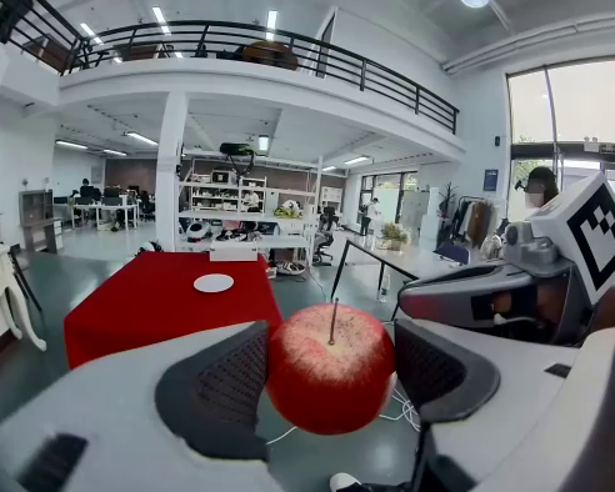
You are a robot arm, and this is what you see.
Query: Where in the image do you see the apple, and how far from the camera (in m)?
Result: (x=328, y=378), 0.07 m
